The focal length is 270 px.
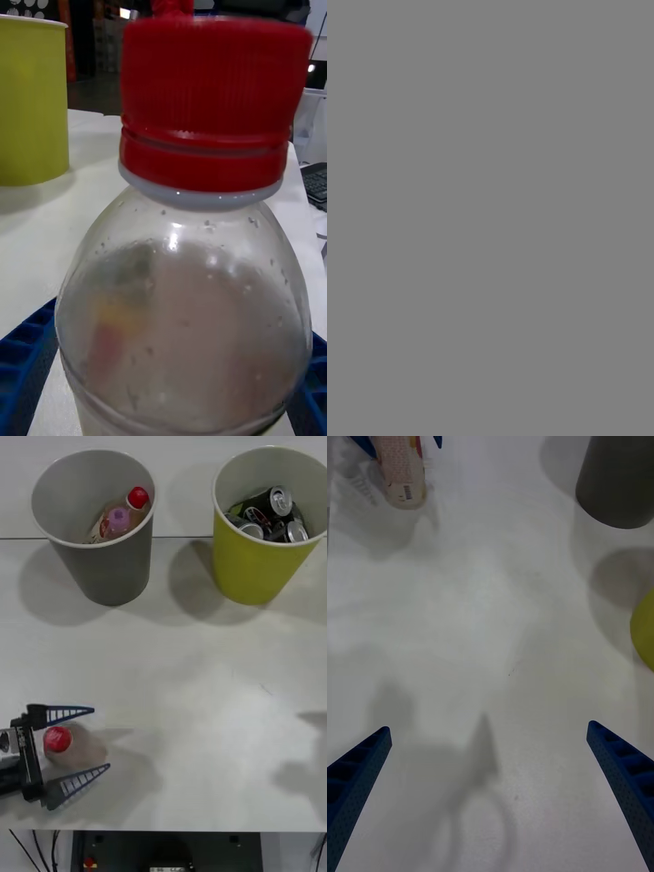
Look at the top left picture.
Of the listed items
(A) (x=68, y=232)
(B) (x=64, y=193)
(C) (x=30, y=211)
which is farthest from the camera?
(B) (x=64, y=193)

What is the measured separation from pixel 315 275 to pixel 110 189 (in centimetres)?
32.2

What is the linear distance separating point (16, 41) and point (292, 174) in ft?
1.729

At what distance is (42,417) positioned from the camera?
6.89 inches

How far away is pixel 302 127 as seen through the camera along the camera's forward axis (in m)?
2.143

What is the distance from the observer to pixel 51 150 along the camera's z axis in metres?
0.442

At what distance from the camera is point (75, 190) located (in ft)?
1.438

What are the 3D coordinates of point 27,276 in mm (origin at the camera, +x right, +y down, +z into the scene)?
(-141, 59, 277)

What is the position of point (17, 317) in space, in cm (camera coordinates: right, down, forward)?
(-12.9, 8.7, 23.6)

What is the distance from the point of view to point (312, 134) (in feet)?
6.928

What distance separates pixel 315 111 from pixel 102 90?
3327 millimetres

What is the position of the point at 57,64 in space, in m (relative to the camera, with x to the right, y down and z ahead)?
(-0.155, -0.229, 0.391)

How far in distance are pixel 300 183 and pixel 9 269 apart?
0.504 m

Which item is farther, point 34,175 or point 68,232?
point 34,175

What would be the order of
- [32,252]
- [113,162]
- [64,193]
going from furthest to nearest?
[113,162] > [64,193] > [32,252]

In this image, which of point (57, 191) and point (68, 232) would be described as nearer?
point (68, 232)

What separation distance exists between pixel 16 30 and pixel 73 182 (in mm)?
218

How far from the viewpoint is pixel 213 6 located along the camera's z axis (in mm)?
409

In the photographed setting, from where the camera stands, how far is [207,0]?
0.408 m

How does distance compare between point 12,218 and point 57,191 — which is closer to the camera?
point 12,218

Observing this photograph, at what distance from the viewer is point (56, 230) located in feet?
1.138

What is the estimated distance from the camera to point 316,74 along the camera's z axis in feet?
6.697

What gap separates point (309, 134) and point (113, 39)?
4.421 meters
